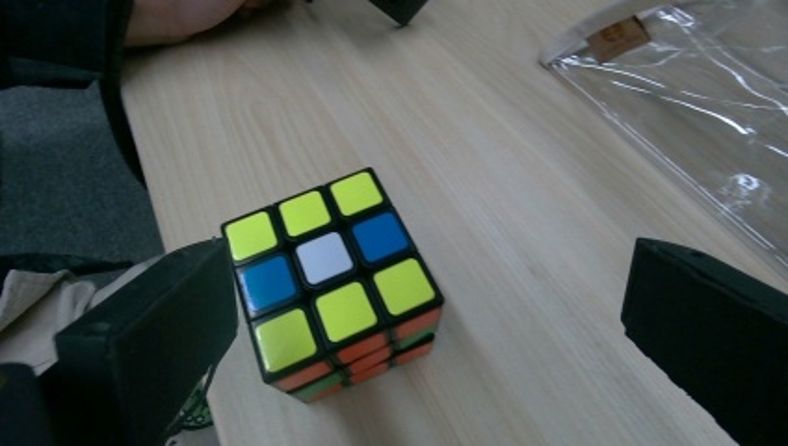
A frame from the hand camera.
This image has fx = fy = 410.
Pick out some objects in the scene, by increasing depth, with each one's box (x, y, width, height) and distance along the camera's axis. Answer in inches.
black plastic part: [621, 240, 167, 204]; 3.0 in
rubik's cube: [223, 169, 221, 232]; 4.8 in
clear plastic bag: [541, 0, 247, 277]; 9.2 in
beige fabric: [0, 258, 158, 116]; 9.5 in

